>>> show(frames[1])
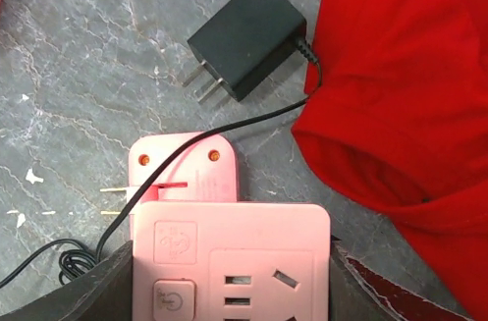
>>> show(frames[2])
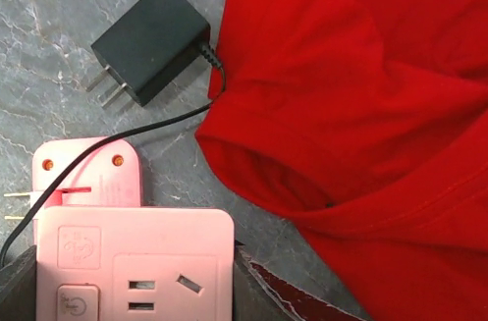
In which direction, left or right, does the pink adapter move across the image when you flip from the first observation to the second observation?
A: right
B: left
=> B
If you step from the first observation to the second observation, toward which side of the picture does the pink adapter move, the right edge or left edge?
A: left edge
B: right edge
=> A
